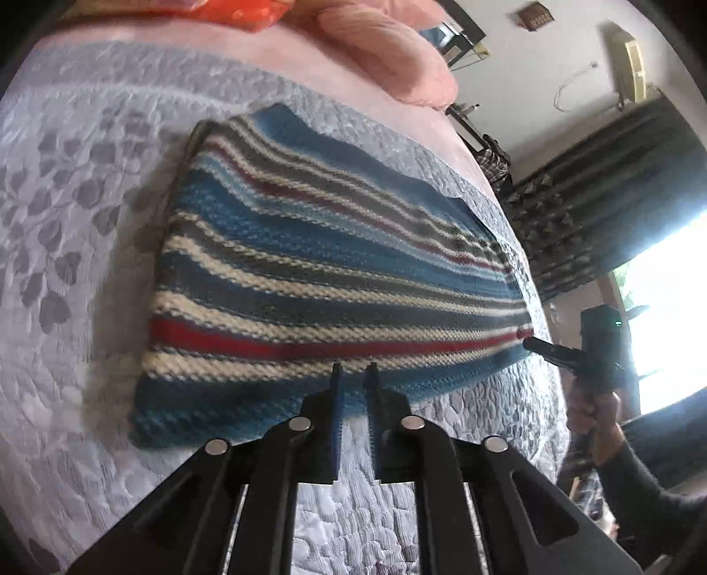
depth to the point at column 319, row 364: 0.141 m
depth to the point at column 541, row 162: 2.009 m
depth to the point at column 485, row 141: 1.621 m
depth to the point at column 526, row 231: 2.161 m
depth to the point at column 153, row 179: 0.141 m
